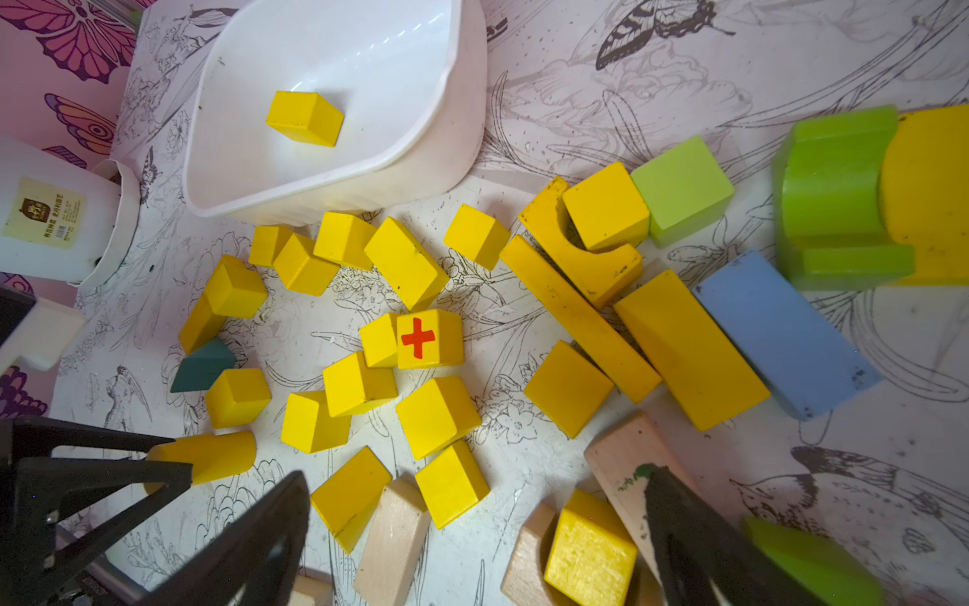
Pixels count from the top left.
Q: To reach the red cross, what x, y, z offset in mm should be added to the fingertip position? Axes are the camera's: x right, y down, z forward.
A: (-32, -30, 96)
